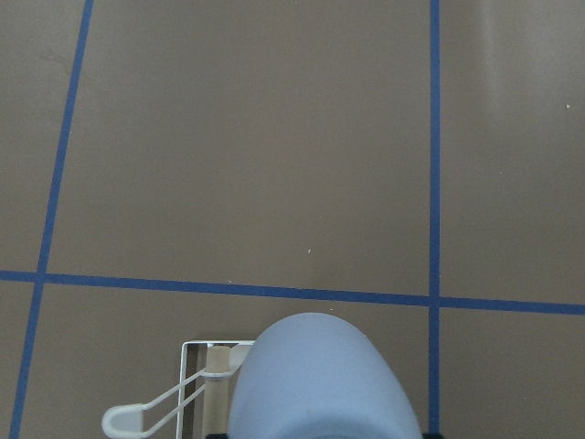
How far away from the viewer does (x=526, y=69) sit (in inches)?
18.12

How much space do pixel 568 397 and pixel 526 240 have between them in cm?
15.2

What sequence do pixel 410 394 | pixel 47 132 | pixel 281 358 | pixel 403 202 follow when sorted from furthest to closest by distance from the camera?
pixel 47 132
pixel 403 202
pixel 410 394
pixel 281 358

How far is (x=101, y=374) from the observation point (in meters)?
0.421

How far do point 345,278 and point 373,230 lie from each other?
57 mm

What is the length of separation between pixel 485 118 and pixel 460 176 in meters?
0.071

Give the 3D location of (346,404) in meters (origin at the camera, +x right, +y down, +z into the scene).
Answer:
(0.016, 0.056, 0.129)

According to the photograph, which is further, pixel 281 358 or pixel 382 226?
pixel 382 226

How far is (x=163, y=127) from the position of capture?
46.7 cm

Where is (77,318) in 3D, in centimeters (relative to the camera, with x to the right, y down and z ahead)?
(-22.0, 9.9, 43.2)

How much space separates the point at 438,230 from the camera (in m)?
0.432

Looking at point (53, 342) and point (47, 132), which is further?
point (47, 132)

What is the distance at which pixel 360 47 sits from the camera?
0.475 meters

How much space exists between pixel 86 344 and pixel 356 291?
27.7 cm

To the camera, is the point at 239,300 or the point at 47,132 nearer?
the point at 239,300

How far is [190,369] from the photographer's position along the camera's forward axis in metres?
0.417

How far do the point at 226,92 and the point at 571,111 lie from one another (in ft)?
1.221

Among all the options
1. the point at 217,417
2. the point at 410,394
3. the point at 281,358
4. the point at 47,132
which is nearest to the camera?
the point at 281,358

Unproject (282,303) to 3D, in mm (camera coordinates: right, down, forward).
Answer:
(-10, 82, 426)

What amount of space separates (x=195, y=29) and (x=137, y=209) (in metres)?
0.218

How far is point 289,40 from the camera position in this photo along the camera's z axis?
0.480m

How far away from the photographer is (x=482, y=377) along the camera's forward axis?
40.4 cm

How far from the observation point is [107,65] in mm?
485
